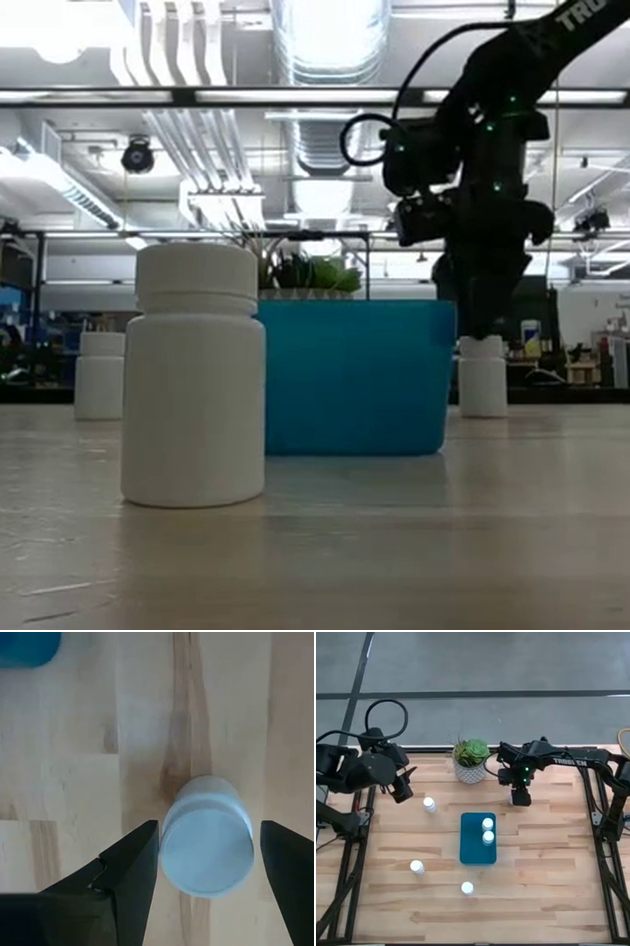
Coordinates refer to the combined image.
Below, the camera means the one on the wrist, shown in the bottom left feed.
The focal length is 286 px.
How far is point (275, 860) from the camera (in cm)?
9.1
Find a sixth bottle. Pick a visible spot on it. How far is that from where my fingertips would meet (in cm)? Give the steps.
Where the fingertips would meet: at (216, 837), depth ≈ 10.9 cm
Sixth bottle: at (206, 835), depth ≈ 10.2 cm
Forward = object depth - fingertip depth = 10.2 - 10.9 = -0.7 cm
Right of the fingertips ≈ -0.4 cm
Down from the fingertips ≈ -0.1 cm
Total distance = sqrt(forward^2 + right^2 + down^2) = sqrt((-0.7)^2 + (-0.4)^2 + (-0.1)^2) = 0.8 cm
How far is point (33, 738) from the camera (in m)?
0.177
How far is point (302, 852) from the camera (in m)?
0.077
